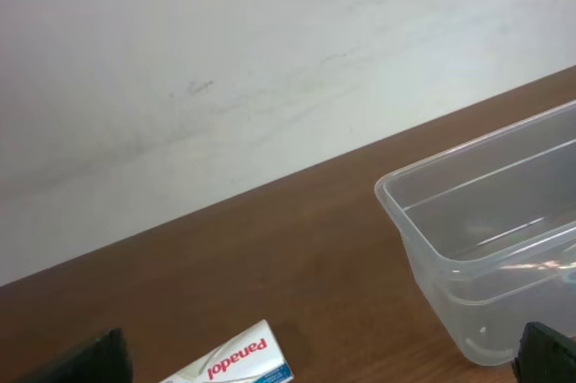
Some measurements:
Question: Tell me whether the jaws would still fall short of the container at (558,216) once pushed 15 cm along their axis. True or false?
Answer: True

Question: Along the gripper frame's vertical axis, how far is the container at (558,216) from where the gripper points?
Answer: 9.4 cm down

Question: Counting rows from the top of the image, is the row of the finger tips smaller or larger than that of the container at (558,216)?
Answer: Larger

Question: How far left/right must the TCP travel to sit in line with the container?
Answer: 20.6 cm to the right

